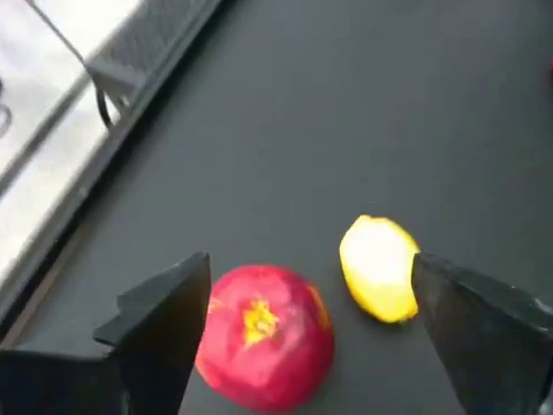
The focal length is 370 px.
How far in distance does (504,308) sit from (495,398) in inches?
0.74

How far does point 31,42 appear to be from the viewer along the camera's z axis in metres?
1.848

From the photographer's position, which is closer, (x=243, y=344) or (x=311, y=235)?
(x=243, y=344)

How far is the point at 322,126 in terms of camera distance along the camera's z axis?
32.6 cm

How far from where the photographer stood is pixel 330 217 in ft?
0.944

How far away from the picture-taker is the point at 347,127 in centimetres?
32.2

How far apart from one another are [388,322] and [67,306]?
236 mm

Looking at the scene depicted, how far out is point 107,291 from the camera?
0.936ft

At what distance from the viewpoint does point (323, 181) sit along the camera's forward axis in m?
0.302

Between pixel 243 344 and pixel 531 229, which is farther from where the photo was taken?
pixel 531 229

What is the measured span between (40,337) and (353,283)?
0.764ft

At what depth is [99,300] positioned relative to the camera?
28.3 cm

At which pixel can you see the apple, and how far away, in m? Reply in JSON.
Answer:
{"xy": [262, 353], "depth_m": 0.173}

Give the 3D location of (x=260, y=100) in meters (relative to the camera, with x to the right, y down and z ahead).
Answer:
(-0.014, -0.099, 0.348)

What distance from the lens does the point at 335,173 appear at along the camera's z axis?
0.304 m

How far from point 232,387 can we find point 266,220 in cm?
14.0

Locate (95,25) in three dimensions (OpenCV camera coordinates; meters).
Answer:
(-0.883, -0.884, 1.818)

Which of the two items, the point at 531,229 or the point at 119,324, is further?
the point at 531,229
